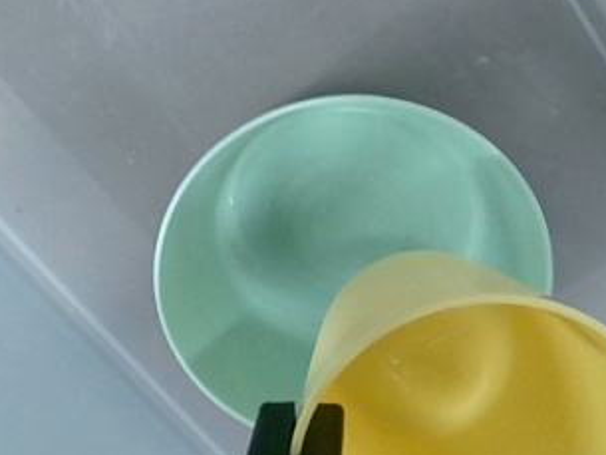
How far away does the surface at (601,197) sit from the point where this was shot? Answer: Around 0.267 metres.
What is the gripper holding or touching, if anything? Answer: The gripper is holding the rim of a yellow cup.
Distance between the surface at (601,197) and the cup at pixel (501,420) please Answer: Around 0.090 metres.
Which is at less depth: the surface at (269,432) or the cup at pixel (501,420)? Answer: The surface at (269,432).
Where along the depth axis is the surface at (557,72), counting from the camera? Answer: Around 0.249 metres.
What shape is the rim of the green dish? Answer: Round
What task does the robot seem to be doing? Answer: Moving or tipping a cup over a bowl
